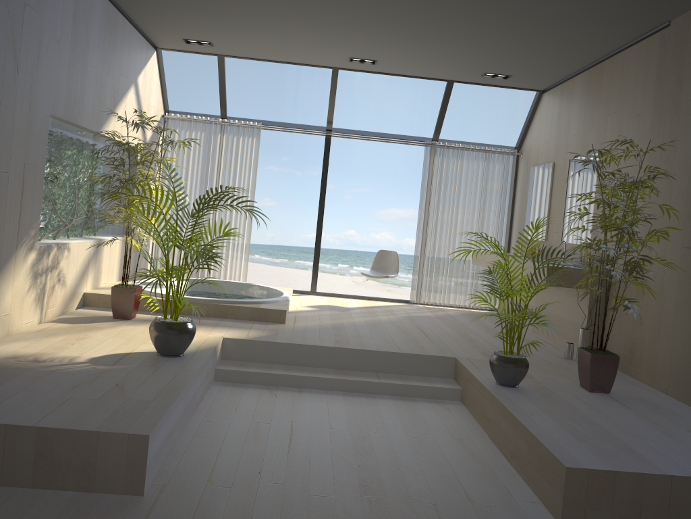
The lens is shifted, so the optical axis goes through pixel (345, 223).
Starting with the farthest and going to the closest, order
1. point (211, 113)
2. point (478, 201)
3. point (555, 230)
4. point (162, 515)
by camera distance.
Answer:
point (211, 113) → point (478, 201) → point (555, 230) → point (162, 515)

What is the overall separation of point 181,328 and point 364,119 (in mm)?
14688

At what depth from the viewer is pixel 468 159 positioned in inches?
300

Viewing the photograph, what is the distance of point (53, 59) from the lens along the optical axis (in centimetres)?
433

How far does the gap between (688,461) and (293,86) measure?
16082 millimetres

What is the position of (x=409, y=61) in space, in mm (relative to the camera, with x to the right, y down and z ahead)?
(693, -1737, 6424)

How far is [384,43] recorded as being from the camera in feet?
19.2

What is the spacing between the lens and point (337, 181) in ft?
58.9

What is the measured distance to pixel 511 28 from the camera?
5092 mm

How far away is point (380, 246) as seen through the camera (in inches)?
706

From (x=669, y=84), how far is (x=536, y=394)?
8.39ft

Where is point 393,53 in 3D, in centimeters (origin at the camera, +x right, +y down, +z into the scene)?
(49, -176, 616)

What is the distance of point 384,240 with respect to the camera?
1792cm

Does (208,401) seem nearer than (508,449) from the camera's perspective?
No

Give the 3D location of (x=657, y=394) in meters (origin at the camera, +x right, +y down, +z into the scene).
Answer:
(2.16, 1.19, 4.14)

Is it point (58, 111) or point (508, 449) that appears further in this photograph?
point (58, 111)

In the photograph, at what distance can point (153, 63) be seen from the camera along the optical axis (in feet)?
22.3

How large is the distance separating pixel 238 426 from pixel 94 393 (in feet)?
2.83

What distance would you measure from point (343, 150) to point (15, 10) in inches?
565

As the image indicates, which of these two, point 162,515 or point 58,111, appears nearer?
point 162,515

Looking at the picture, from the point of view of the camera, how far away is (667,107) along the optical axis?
4.51m

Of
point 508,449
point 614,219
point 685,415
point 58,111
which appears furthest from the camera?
point 58,111

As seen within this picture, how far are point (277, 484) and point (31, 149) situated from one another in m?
2.86
